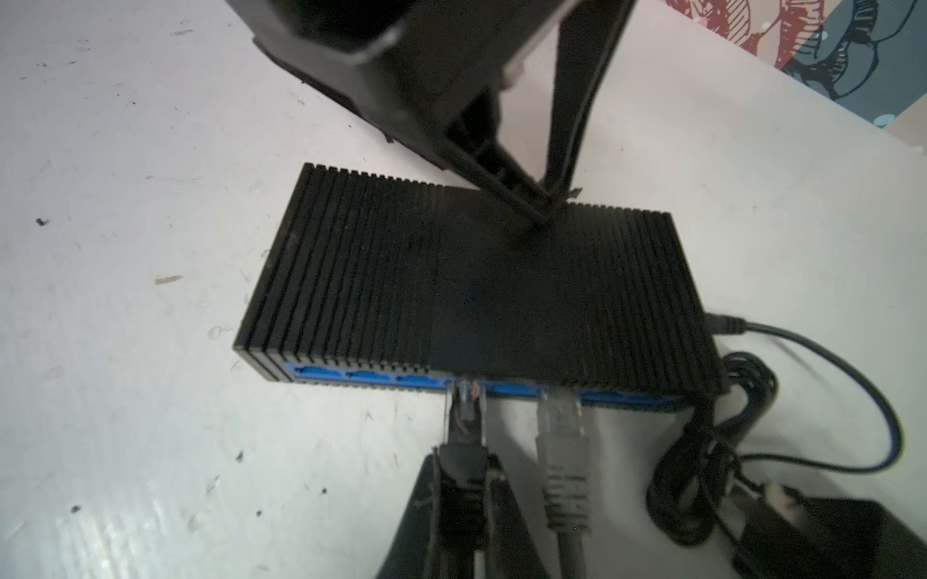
Not the pixel distance, the real one: how far is the switch at (477, 291) from the black plug at (464, 426)? Answer in a sentence. Answer: The vector from the switch at (477, 291) to the black plug at (464, 426) has a length of 3.8 centimeters.
I'd like to know the width of the grey plug at (559, 416). Answer in a sentence. Answer: Side to side, the width of the grey plug at (559, 416) is about 1.4 centimeters.
Estimate the real-world distance between the black adapter at (827, 536) and the worktop at (126, 251). Answer in a sentence. Answer: distance from the black adapter at (827, 536) to the worktop at (126, 251) is roughly 22.7 centimeters
